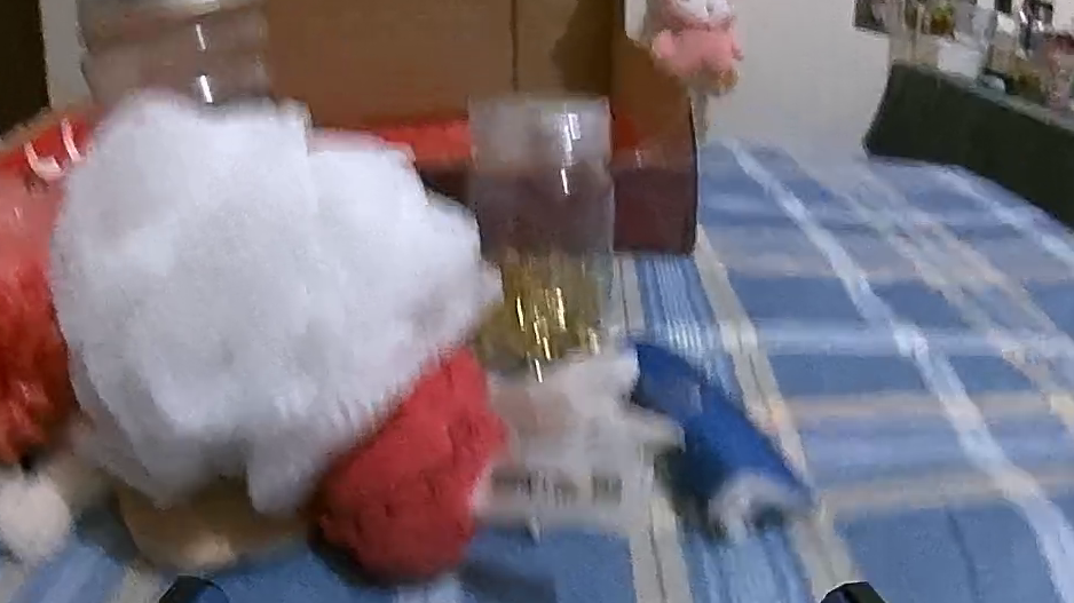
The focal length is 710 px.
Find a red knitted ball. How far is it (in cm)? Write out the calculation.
Pixel: (395, 500)
Edges: (352, 556), (495, 415)
Apparent size = √((495 − 352)² + (556 − 415)²) = 201 px
Actual size ≈ 4.1 cm
Depth = focal length × actual size ÷ apparent size = 710 × 4.1 ÷ 201 = 14.5 cm
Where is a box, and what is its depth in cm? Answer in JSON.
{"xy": [388, 45], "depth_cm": 47.8}
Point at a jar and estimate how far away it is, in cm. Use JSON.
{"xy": [179, 24], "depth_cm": 14.8}
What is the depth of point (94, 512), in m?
0.155
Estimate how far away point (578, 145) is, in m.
0.184
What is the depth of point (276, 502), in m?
0.135
